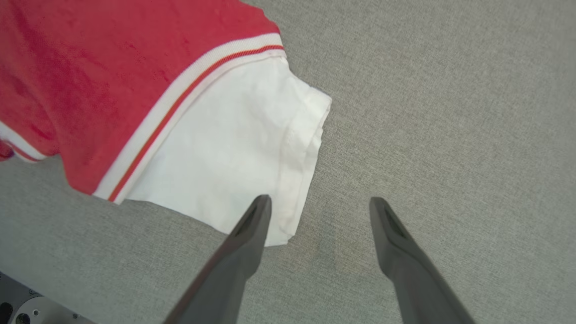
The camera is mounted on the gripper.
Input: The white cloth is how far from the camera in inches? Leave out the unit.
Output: 6.5
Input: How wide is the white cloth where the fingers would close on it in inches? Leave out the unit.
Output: 3.7
